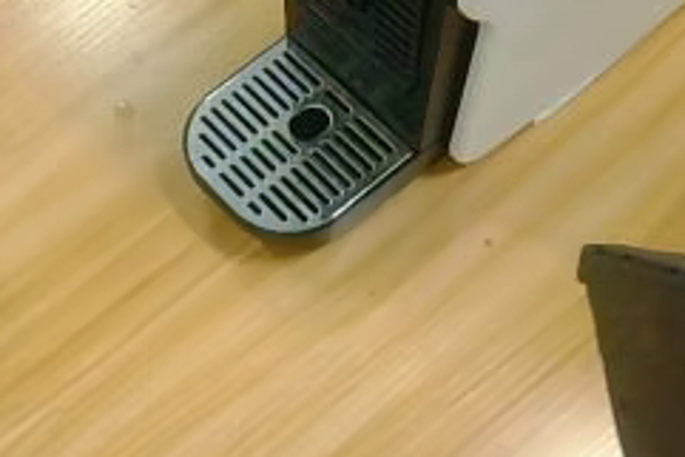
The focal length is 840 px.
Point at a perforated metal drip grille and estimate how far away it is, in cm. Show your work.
Position in the image: (285, 146)
Endpoints: (230, 206), (345, 92)
Apparent span = sqrt((345 - 230)^2 + (206 - 92)^2) = 162 px
Real span ≈ 7.2 cm
Distance = focal length * real span / apparent span = 840 * 7.2 / 162 = 37.3 cm
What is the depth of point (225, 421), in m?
0.345
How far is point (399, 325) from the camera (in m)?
0.354
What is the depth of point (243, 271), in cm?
36.7
